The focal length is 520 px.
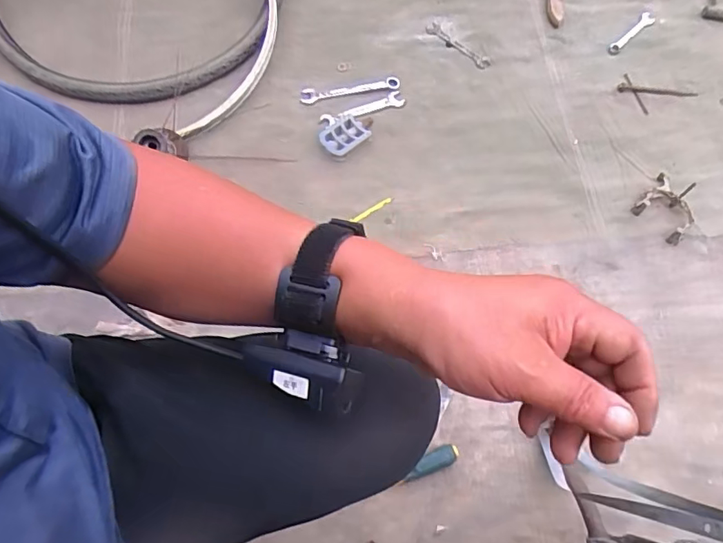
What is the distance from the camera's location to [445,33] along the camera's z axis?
43.47 inches

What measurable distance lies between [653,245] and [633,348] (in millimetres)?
797

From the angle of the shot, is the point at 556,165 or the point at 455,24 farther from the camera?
the point at 455,24

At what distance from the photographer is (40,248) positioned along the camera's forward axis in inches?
11.19

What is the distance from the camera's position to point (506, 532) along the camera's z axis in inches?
30.43

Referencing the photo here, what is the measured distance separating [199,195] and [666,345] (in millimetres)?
858

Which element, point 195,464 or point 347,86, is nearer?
point 195,464

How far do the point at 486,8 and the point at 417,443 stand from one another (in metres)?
1.070

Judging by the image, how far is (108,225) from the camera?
296 mm

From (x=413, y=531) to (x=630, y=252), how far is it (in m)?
0.615

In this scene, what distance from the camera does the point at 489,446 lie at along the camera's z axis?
32.36 inches

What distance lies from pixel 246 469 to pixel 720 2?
134.2 centimetres

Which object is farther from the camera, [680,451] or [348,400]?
[680,451]

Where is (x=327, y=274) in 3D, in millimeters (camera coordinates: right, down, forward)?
(-18, 1, 285)

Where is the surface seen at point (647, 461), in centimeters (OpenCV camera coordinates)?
(46.6, 31.0, 82.5)

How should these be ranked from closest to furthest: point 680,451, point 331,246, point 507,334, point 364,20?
point 507,334 < point 331,246 < point 680,451 < point 364,20

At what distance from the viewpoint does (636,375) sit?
253 mm

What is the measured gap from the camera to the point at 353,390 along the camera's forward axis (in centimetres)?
30.9

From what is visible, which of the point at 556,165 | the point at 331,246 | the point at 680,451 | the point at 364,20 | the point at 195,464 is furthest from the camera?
the point at 364,20

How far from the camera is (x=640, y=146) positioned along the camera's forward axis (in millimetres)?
1021

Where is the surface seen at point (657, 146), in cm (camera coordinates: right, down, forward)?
(59.5, -25.0, 101.5)

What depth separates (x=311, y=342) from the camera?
308 millimetres

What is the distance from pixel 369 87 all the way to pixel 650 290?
0.663 m
